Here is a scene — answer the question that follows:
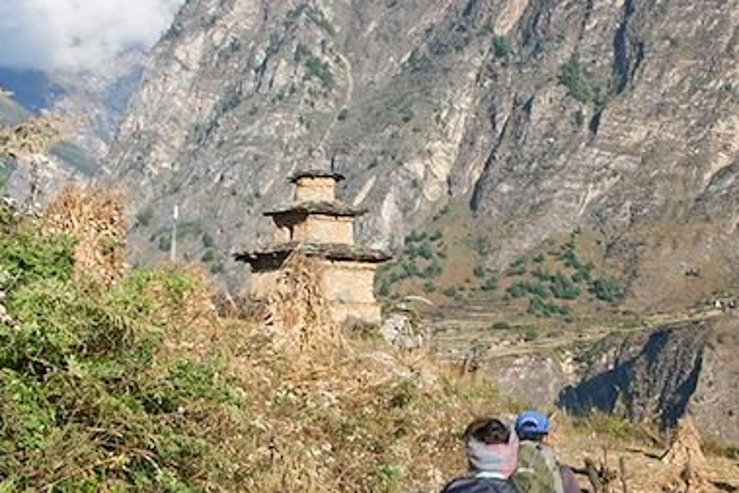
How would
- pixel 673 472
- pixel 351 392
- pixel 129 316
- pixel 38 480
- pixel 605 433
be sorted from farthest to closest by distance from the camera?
pixel 605 433, pixel 673 472, pixel 351 392, pixel 129 316, pixel 38 480

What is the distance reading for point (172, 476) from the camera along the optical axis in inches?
185

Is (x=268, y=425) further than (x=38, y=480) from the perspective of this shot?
Yes

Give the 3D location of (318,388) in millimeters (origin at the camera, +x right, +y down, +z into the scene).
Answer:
(-317, 915, 6890)

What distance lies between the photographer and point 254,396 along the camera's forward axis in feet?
19.6

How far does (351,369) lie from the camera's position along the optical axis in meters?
8.17

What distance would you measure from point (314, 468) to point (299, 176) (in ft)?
98.4

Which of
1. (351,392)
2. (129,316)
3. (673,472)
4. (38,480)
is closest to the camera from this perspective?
(38,480)

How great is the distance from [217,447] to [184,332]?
3.55 ft

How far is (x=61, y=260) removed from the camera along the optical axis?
16.6 feet

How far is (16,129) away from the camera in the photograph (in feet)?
16.7

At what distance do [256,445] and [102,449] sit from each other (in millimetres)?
1209

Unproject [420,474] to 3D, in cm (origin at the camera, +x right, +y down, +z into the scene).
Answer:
(37, 165, 768)

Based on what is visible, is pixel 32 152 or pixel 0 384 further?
pixel 32 152

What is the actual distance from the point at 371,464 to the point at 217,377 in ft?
5.56

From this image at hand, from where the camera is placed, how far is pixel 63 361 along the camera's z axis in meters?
4.66

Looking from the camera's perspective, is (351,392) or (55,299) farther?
(351,392)

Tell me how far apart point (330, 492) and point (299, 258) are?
3.85m

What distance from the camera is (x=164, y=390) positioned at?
492 cm

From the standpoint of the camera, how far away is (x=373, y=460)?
680 cm

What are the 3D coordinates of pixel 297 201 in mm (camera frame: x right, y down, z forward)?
(-2373, -1481, 36719)

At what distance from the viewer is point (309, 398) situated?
660 centimetres

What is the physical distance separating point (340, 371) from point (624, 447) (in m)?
16.4
